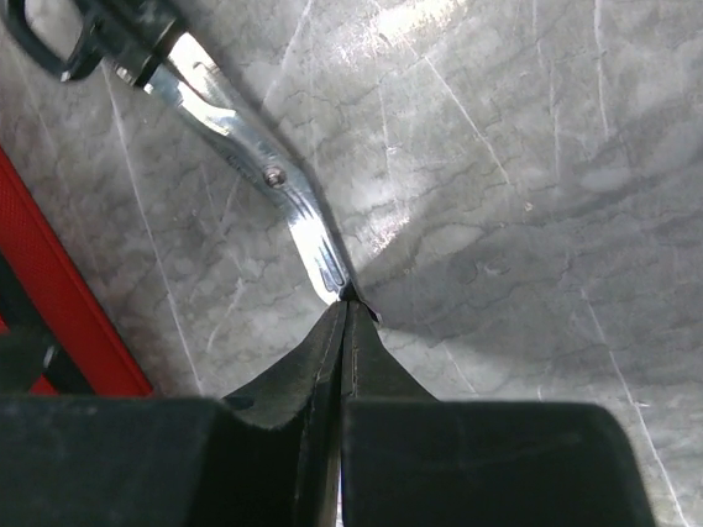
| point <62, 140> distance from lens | 0.180 meters |
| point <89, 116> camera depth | 0.168 meters |
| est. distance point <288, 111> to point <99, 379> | 0.143 meters |
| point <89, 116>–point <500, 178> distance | 0.140 meters |
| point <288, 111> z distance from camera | 0.132 meters |
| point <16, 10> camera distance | 0.145 meters |
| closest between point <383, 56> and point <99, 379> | Point <383, 56> |
